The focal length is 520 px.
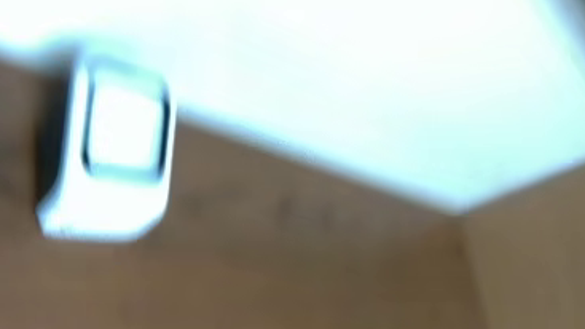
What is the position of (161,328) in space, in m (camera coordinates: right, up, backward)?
(-0.115, -0.145, -0.457)

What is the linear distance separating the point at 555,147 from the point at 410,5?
47.7cm

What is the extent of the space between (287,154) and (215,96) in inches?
6.81

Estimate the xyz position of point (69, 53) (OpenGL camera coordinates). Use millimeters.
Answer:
(-188, 93, -453)

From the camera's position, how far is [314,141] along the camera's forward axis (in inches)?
26.56

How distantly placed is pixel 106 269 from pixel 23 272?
66 millimetres

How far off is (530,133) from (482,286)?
1.209 ft

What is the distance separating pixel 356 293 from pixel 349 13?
386 mm

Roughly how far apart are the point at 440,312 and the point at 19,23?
733 mm

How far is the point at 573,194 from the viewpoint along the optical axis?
34.49 inches

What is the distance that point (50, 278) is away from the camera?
1.323 feet

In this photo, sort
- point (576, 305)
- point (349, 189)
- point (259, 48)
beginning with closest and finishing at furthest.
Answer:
1. point (259, 48)
2. point (349, 189)
3. point (576, 305)

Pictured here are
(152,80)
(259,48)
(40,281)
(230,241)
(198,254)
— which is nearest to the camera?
(40,281)

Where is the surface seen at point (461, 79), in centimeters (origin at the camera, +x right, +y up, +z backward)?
(19.3, 9.7, -58.5)

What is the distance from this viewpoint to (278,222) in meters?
0.629

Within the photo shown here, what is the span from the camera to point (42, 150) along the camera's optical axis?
43.8cm

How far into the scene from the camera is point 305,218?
2.214 ft

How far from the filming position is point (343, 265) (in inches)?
27.39

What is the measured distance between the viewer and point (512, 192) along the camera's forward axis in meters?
0.964

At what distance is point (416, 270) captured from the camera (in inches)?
33.31

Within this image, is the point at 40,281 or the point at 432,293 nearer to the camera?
the point at 40,281

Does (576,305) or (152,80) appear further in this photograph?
(576,305)

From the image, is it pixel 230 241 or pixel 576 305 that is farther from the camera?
pixel 576 305
